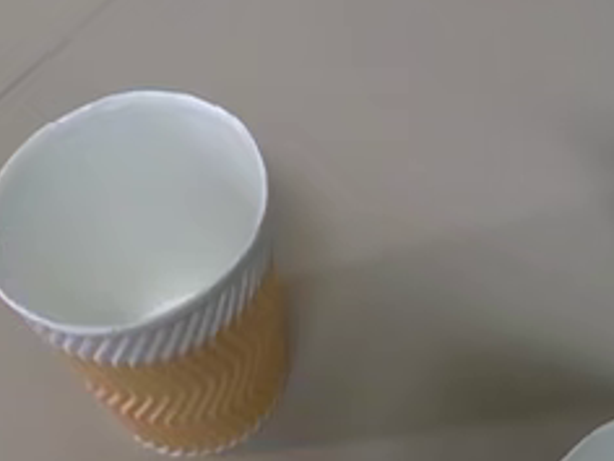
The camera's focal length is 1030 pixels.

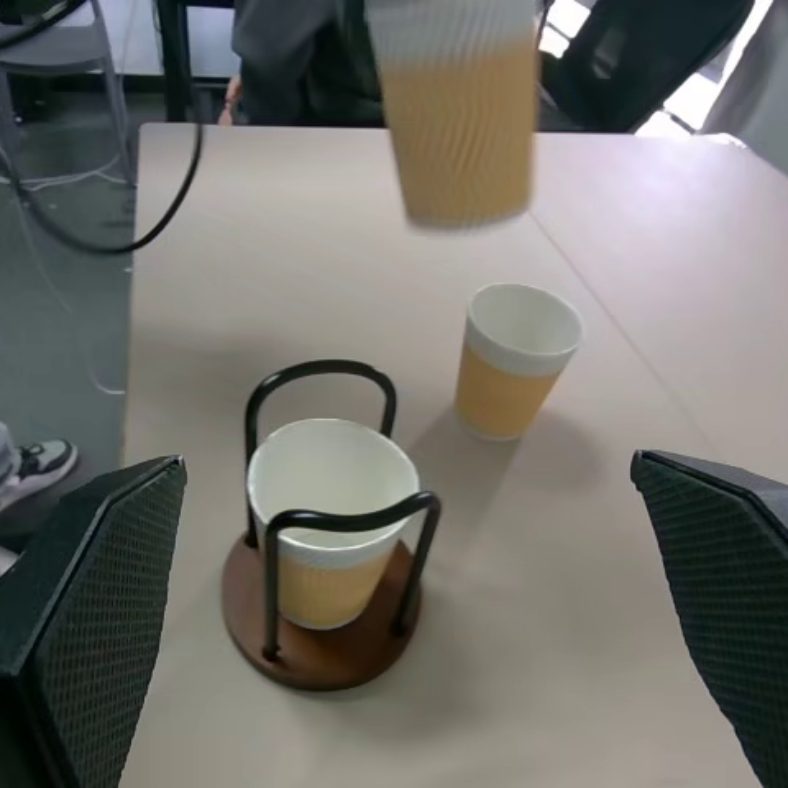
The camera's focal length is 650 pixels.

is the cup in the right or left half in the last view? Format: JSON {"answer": "right"}
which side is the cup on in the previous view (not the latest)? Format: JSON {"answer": "left"}
